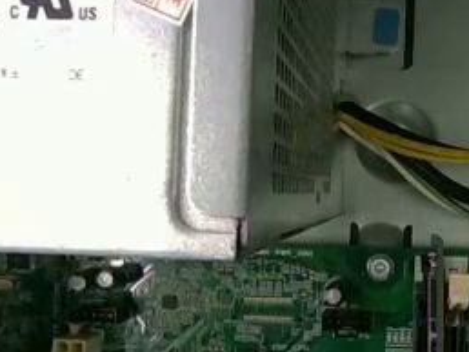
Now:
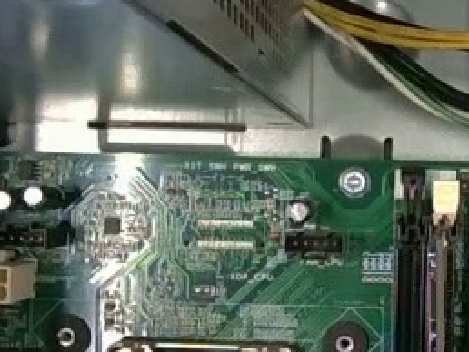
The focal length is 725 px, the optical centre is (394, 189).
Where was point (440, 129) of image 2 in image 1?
[453, 217]
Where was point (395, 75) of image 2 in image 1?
[418, 179]
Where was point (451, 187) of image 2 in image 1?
[465, 280]
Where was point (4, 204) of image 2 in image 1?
[80, 286]
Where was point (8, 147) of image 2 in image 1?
hidden
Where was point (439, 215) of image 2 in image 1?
[454, 302]
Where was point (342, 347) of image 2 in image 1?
out of view
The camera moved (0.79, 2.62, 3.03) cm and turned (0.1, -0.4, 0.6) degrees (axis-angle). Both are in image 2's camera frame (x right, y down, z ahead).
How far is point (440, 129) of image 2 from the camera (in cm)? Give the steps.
Match in image 1: (453, 217)
Lens distortion: small
With the camera's turn undone = (453, 217) rotated by (-0.1, 0.4, -0.6) degrees = (458, 218)
Parallax in y = 218 - 129 = 89 px
Pixels from centre = 218 - 189 = 29 px
Depth = (focal length × move down - pixels from centre × move ahead) / parallax = (725 × 2.62 - 29 × 3.03) / 89 = (1899.5 - 87.87) / 89 = 1811.63 / 89 = 20.4 cm
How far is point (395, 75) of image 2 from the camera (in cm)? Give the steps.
Match in image 1: (418, 179)
Lens distortion: small
With the camera's turn undone = (418, 179) rotated by (-0.1, 0.4, -0.6) degrees = (423, 180)
Parallax in y = 180 - 75 = 105 px
Pixels from centre = 180 - 189 = -9 px
Depth = (focal length × move down - pixels from centre × move ahead) / parallax = (725 × 2.62 - (-9) × 3.03) / 105 = (1899.5 - (-27.27)) / 105 = 1926.77 / 105 = 18.4 cm
